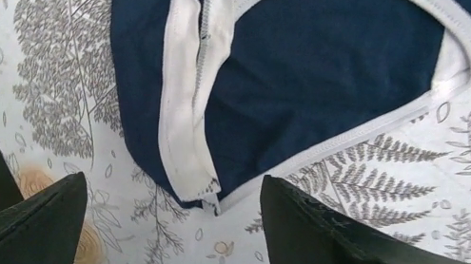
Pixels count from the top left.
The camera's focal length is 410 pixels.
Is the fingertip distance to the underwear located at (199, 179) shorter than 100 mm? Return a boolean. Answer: True
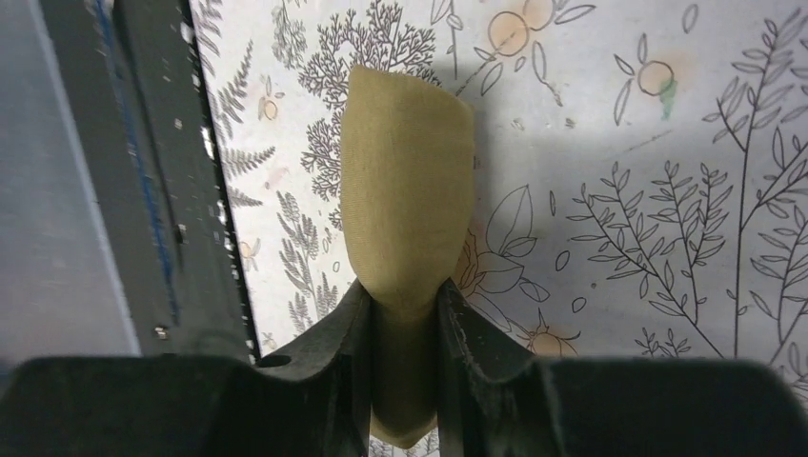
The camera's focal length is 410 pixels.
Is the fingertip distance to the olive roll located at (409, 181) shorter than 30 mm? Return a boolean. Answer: False
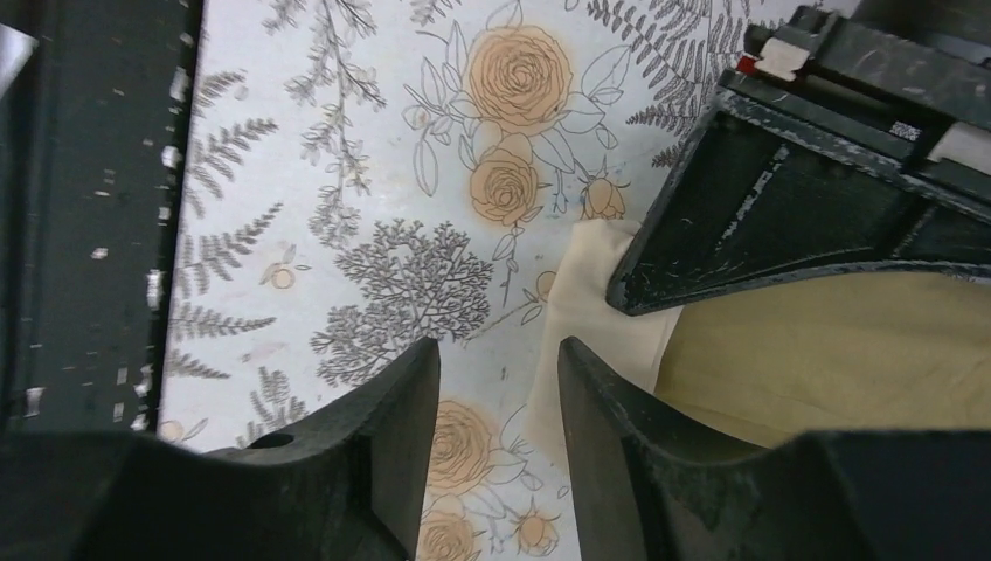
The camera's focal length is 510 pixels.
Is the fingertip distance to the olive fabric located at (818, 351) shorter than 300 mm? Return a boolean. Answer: True
